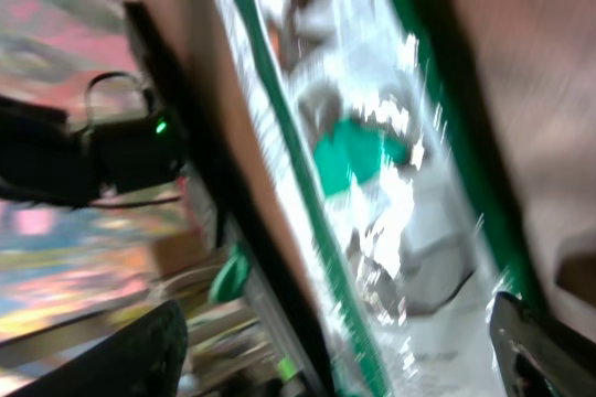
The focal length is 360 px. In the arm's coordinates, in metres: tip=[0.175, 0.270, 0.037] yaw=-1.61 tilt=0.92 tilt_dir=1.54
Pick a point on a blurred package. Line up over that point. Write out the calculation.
Blurred package: pixel (408, 210)
Going straight down, the gripper lands at: (415, 280)
Offset right in the image: about -0.007 m
Offset up in the image: about 0.022 m
Image right, in the arm's axes = (cos(yaw), sin(yaw)) = (cos(-1.61), sin(-1.61)) = (-0.039, -0.999)
Image up, in the arm's axes = (-sin(yaw), cos(yaw)) = (0.999, -0.039)
Move = offset right * image right + offset up * image up = -0.007 * (-0.039, -0.999) + 0.022 * (0.999, -0.039) = (0.022, 0.006) m
Target = tip + move = (0.175, 0.270) + (0.022, 0.006) = (0.197, 0.276) m
Length of the move = sqrt(0.022^2 + 0.006^2) = 0.023 m
Lined up already (within 0.02 m)? 0.023 >= 0.02, so no
